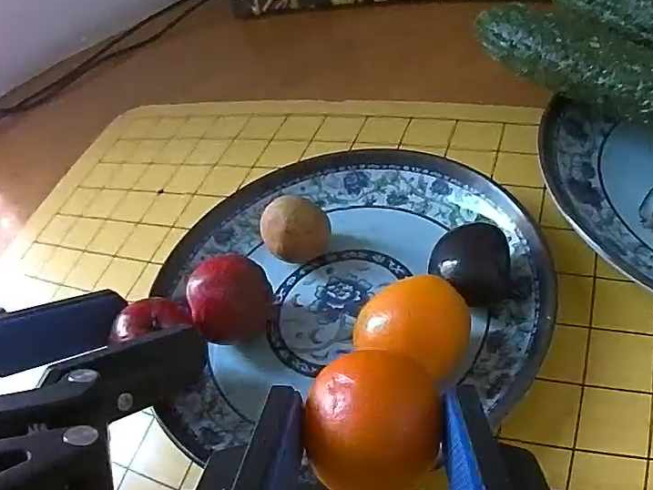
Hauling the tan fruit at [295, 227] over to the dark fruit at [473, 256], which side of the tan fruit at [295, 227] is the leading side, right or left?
right
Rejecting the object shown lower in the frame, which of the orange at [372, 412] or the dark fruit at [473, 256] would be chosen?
the dark fruit
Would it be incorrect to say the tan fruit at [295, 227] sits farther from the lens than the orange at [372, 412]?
no
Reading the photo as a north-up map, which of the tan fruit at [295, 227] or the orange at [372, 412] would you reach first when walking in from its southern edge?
the orange
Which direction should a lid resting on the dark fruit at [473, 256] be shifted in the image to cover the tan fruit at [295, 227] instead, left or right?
left
